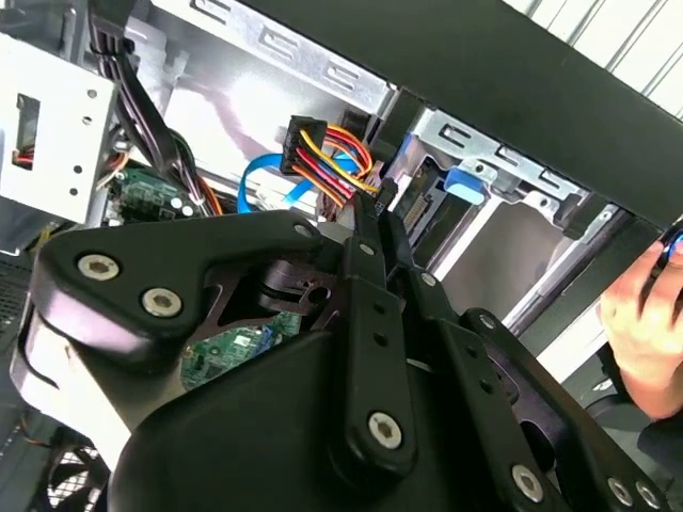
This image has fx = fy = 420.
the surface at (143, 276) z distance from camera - 75 mm
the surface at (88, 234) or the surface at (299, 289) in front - the surface at (88, 234)
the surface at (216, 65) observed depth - 289 mm
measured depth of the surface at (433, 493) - 69 mm
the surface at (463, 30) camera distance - 131 mm
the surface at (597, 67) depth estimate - 139 mm
